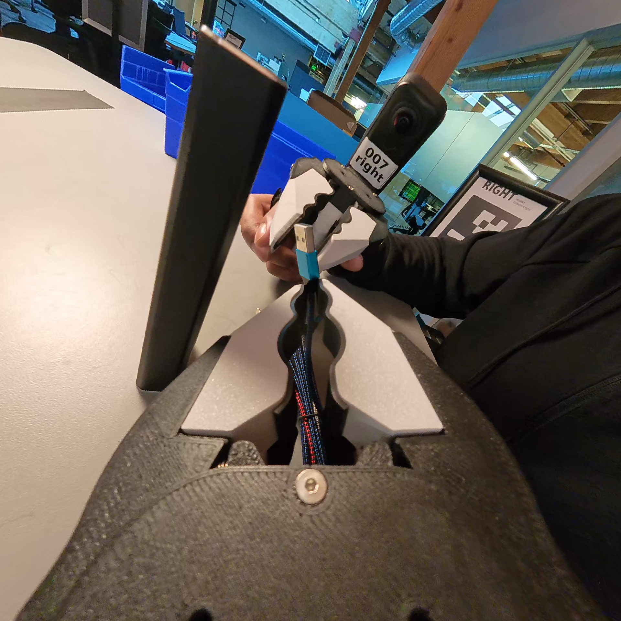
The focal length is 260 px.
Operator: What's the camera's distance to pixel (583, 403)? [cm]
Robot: It's roughly 22.7 cm from the lens.
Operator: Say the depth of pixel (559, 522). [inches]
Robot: 8.5 in.
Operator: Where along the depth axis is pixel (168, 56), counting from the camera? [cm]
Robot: Approximately 293.2 cm.
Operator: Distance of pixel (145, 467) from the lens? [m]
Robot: Pixel (145, 467) sits about 0.057 m away.
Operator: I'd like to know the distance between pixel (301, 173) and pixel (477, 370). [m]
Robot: Around 0.313 m.
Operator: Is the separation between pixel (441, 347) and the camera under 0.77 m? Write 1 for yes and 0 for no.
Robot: 1
